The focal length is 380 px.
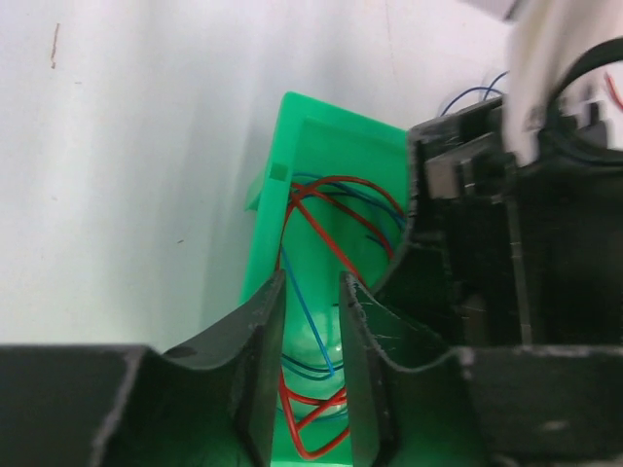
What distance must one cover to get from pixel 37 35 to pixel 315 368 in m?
0.240

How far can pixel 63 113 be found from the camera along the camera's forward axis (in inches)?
7.95

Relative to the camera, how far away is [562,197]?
95mm

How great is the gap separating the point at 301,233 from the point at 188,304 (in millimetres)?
77

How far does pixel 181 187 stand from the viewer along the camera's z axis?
0.217 metres

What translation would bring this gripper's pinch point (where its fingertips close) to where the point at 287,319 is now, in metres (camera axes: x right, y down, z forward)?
(-0.014, 0.031, 0.076)

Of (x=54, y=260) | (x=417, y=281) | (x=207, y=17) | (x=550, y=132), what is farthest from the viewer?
(x=207, y=17)

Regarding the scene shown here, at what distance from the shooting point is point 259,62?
23.8 cm

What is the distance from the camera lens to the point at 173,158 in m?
0.217

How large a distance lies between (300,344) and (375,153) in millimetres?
119

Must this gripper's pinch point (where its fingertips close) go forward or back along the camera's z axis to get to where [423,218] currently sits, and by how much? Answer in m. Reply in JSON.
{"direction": "back", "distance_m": 0.022}

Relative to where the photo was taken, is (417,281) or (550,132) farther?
(417,281)

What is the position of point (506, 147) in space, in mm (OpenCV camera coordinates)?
(50, -23, 99)

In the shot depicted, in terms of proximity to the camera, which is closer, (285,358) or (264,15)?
(285,358)

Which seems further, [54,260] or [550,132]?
[54,260]

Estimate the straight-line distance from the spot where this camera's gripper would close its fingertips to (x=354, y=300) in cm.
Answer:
3.8

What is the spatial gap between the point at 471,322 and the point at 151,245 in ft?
0.550

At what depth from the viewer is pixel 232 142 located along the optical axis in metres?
0.228

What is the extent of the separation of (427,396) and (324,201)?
0.647ft

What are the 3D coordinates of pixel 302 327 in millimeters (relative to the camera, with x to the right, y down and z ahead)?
(-8, 54, 227)

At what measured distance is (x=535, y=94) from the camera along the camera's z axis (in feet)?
0.316

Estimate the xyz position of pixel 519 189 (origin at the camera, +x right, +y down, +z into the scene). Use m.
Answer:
(0.052, -0.012, 0.097)

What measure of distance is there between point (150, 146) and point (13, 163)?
2.62 inches

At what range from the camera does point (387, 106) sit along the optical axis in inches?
10.35

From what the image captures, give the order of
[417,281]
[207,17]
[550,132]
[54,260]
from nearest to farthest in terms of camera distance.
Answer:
[550,132] → [417,281] → [54,260] → [207,17]

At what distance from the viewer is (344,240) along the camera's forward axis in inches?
9.45

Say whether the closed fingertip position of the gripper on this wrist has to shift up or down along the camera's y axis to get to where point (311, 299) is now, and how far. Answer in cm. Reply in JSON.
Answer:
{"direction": "down", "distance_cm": 2.0}
